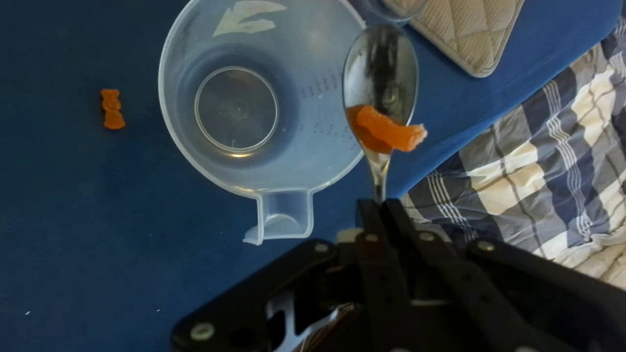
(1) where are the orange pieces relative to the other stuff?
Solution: One orange piece is on the spoon, and another is on the blue surface to the left of the plastic jug.
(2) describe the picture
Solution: A black gripper holds a metal spoon carrying an orange piece, over a blue surface with a clear plastic measuring jug and another orange piece on it, and plaid fabric off to the right.
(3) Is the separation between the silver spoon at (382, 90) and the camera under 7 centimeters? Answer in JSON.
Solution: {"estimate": false}
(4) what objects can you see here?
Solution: A clear plastic measuring jug, a metal spoon, orange gummy-like pieces, a quilted beige pad, plaid fabric and a black gripper.
